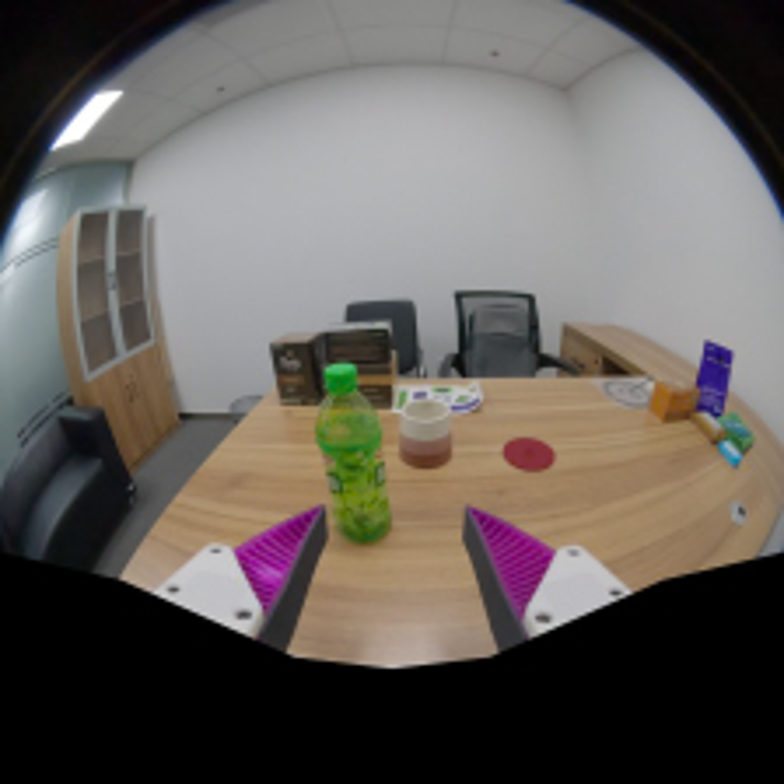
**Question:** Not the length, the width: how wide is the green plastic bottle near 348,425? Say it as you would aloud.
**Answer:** five centimetres

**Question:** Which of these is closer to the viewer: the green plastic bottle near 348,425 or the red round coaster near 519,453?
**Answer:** the green plastic bottle

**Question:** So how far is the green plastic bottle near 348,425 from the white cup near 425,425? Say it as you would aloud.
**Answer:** eighteen centimetres

